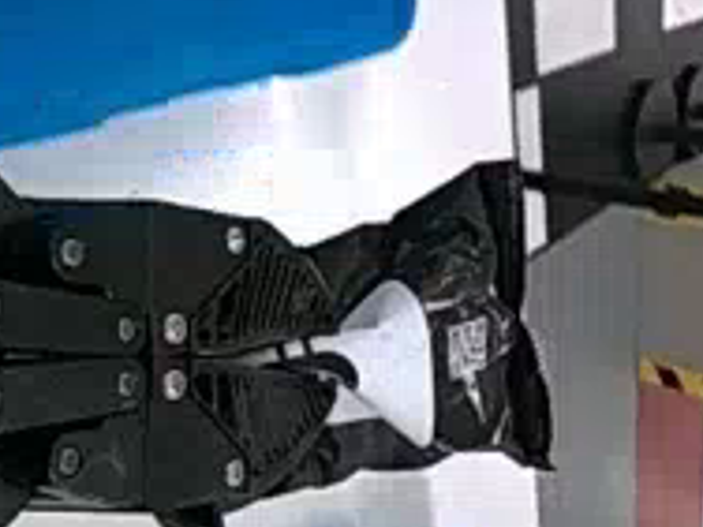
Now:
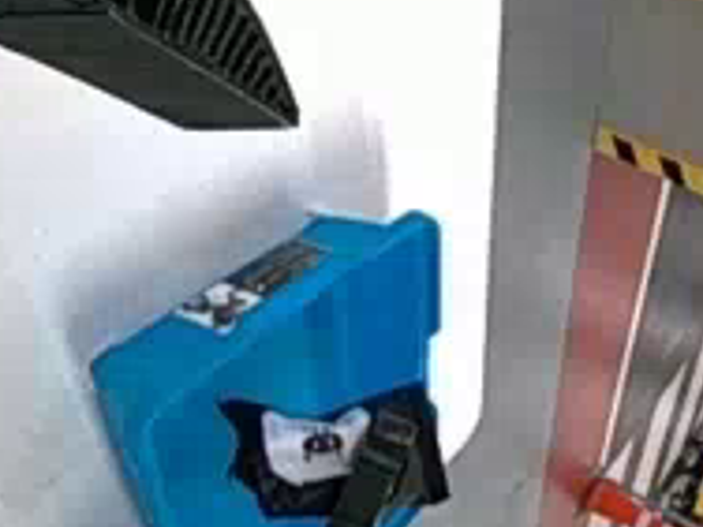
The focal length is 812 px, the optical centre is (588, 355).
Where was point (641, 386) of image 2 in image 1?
out of view
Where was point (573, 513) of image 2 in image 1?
out of view
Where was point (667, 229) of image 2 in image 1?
out of view
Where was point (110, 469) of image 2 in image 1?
out of view
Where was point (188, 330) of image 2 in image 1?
out of view
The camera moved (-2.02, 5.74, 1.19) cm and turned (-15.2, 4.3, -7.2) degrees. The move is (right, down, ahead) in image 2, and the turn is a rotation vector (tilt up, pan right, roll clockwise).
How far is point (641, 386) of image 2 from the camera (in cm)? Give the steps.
Match in image 1: out of view, so can't triangulate
Depth ≈ 516.5 cm
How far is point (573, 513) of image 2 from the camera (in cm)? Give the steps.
Match in image 1: out of view, so can't triangulate
Depth ≈ 514.2 cm
